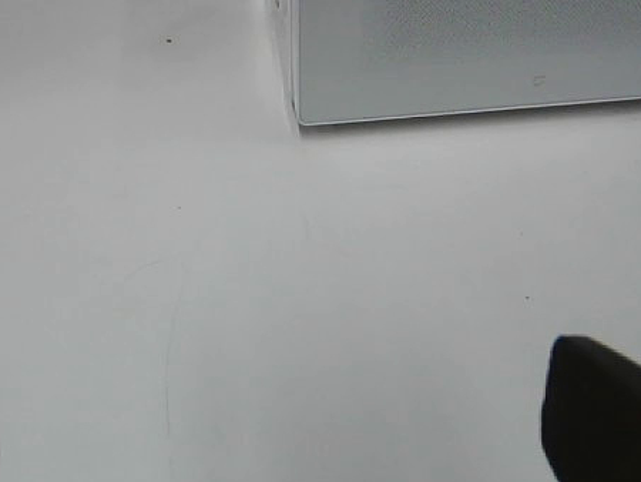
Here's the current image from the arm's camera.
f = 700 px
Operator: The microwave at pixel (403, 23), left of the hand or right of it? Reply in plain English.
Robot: From the hand's current position, the microwave at pixel (403, 23) is to the right.
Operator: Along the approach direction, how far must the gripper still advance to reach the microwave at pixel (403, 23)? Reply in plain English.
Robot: To be level with the microwave at pixel (403, 23), the gripper must still advance 0.380 meters.
